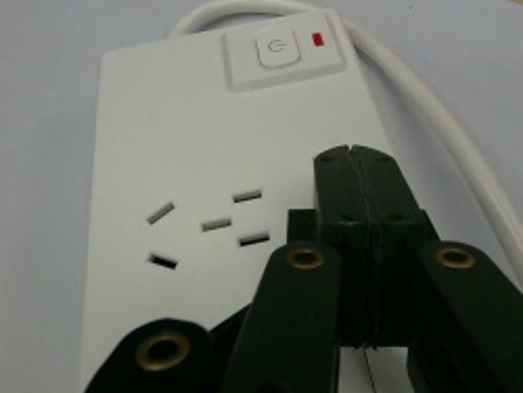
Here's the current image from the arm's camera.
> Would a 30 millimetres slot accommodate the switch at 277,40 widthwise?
Yes.
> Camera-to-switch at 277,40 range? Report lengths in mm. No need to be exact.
154 millimetres.
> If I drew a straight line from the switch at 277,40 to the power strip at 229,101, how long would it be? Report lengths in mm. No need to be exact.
28 millimetres.
